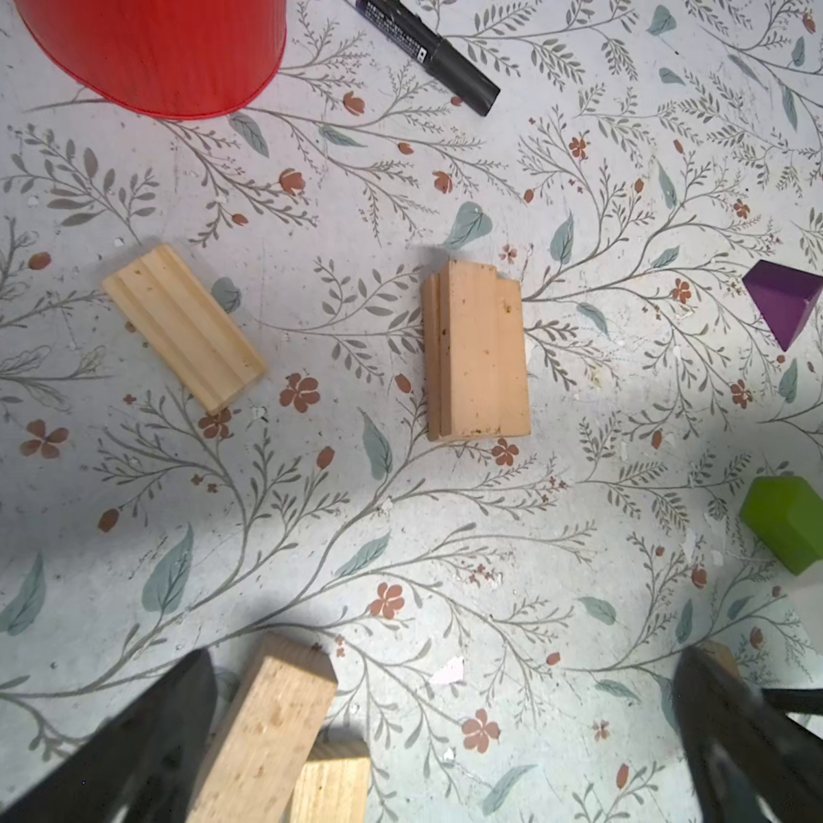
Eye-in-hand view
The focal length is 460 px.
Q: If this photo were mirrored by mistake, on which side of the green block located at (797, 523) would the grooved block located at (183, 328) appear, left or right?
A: right
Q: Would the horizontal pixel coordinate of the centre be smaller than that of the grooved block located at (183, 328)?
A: no
